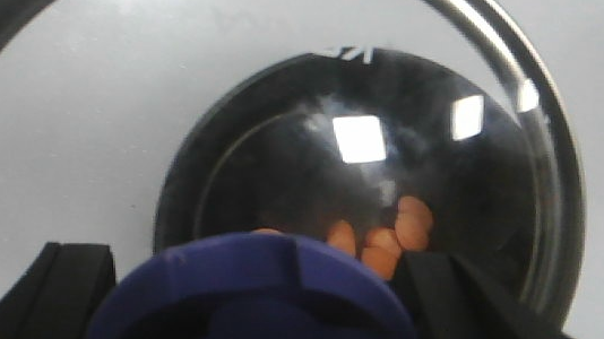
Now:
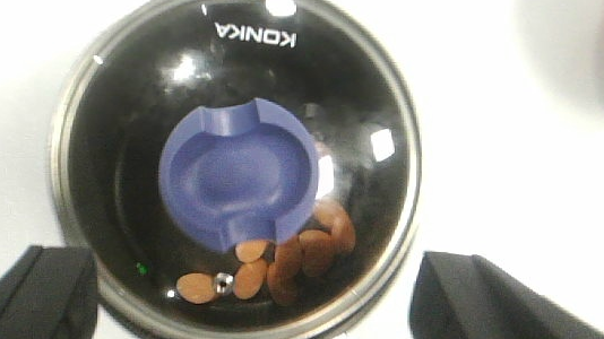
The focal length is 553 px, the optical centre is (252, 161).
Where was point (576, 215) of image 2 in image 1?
out of view
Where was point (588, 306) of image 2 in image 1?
out of view
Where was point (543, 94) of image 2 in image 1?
out of view
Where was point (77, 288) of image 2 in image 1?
on the gripper
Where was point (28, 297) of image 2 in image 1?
on the gripper
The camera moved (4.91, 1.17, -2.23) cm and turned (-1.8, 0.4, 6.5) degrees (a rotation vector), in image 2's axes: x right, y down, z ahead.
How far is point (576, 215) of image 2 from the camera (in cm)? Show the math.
In image 1: out of view, so can't triangulate
Depth ≈ 34.6 cm
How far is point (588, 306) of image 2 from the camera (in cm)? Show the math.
In image 1: out of view, so can't triangulate
Depth ≈ 34.3 cm
